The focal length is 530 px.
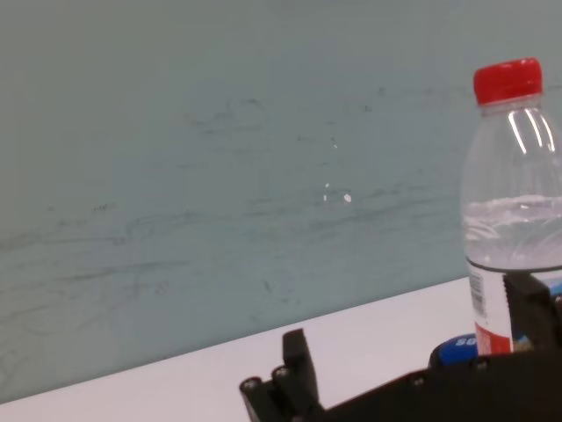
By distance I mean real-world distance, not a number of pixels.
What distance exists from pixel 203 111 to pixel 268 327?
0.776ft

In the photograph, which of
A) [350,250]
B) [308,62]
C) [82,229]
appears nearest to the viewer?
[82,229]

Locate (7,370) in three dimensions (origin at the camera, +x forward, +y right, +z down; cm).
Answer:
(49.6, -26.1, 13.9)

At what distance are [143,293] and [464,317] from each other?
0.32 m

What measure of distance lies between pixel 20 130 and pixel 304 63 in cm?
27.5

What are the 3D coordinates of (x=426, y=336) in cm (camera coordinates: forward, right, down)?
(49.7, 13.0, 10.8)

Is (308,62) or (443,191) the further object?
(443,191)

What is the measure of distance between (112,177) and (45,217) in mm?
70

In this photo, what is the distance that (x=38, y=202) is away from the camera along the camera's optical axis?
0.48 m

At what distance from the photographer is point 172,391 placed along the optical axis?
46.5 centimetres

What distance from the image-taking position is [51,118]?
477 millimetres

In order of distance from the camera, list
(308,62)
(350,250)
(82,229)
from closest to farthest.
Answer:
1. (82,229)
2. (308,62)
3. (350,250)

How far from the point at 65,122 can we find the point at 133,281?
0.16 m

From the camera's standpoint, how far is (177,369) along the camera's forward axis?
508mm

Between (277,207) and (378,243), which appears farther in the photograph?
(378,243)

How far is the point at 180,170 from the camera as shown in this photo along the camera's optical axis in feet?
1.70

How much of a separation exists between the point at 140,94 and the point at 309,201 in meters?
0.20

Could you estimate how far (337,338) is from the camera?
0.52 meters

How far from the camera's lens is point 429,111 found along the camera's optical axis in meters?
0.59

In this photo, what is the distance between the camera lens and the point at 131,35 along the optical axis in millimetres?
488

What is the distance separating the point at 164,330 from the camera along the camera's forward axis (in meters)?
0.54

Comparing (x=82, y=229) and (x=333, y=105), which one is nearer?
(x=82, y=229)

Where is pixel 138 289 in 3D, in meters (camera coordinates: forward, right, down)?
(0.522, -0.147, 0.068)
